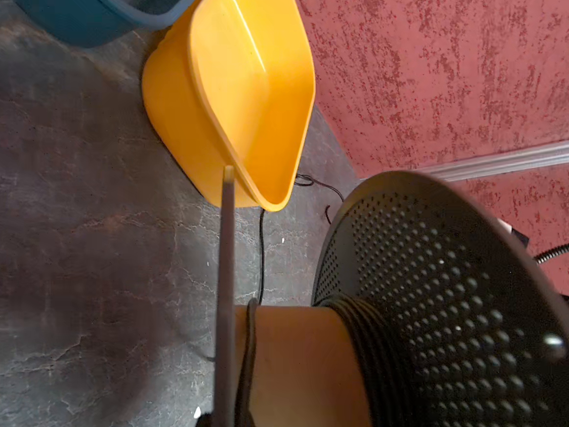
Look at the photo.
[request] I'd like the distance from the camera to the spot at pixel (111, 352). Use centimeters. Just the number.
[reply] 19.5
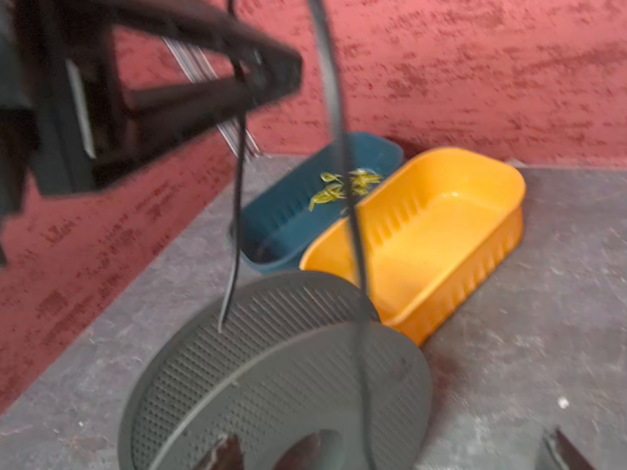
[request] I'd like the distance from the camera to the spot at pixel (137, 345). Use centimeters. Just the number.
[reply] 64.4
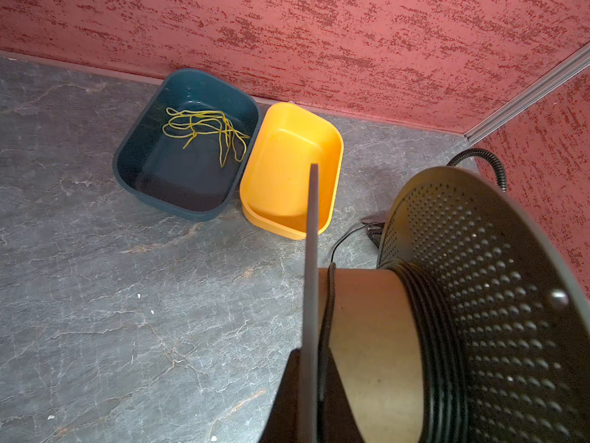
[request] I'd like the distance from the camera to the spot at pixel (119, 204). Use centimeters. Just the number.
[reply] 40.6
